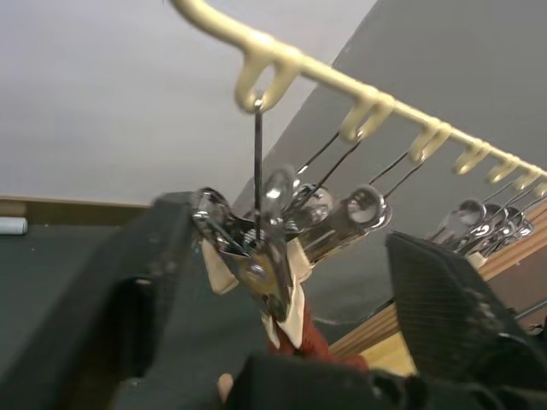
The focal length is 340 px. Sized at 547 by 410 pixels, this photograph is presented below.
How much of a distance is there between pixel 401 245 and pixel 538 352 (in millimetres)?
41

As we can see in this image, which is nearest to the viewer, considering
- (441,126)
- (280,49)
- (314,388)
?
(314,388)

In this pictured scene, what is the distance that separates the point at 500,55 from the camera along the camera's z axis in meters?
0.589

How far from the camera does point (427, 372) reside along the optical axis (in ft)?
0.255

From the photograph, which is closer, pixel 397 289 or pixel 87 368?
pixel 87 368

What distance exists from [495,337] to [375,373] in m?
0.030

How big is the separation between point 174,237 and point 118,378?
0.033m

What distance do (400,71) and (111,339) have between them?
791 mm

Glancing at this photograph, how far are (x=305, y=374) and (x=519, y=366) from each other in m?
0.046

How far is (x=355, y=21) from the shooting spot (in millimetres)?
799

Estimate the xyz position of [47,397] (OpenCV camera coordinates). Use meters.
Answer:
(-0.034, 0.029, 0.051)

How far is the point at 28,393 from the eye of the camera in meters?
0.050

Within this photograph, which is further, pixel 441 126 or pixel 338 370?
pixel 441 126

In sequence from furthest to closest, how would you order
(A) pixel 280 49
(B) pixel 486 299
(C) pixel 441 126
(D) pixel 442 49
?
(D) pixel 442 49, (C) pixel 441 126, (A) pixel 280 49, (B) pixel 486 299

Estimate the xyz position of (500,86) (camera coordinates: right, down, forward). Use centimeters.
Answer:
(41.8, -21.7, 60.7)

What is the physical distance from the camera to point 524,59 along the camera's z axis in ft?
1.863

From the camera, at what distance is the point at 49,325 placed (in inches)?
2.41

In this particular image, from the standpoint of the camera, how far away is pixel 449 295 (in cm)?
7.5

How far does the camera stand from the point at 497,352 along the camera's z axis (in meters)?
0.066

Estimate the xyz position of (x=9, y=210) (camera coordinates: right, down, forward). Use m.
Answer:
(-0.629, 0.014, 0.791)

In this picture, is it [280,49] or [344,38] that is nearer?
[280,49]

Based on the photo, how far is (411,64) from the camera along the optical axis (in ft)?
2.322

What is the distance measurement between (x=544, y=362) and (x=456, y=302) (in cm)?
1.7
